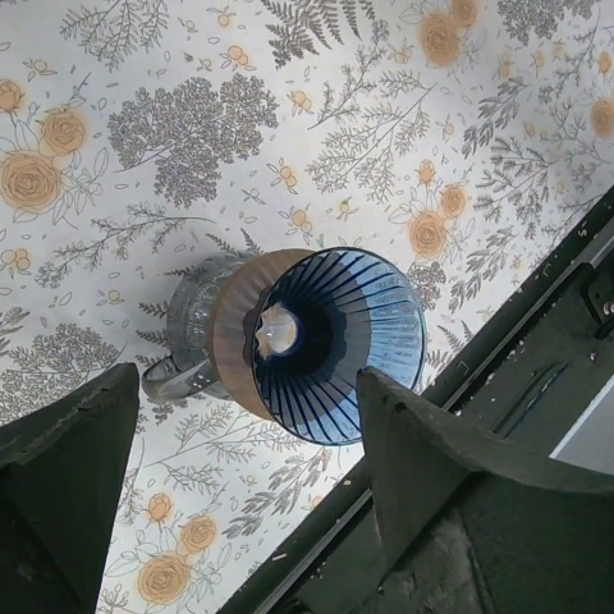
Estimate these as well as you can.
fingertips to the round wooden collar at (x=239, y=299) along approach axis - 3.7in
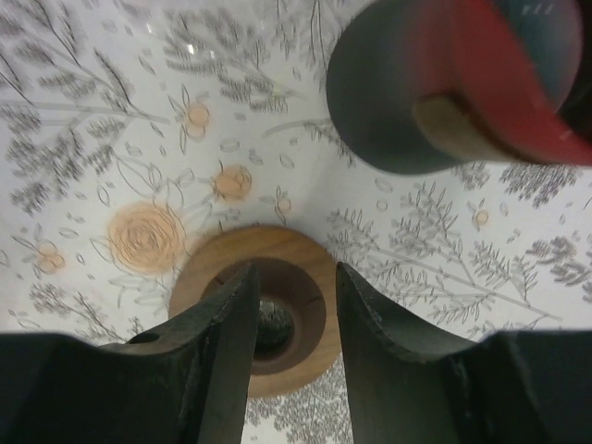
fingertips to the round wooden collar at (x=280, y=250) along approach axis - 1.2in
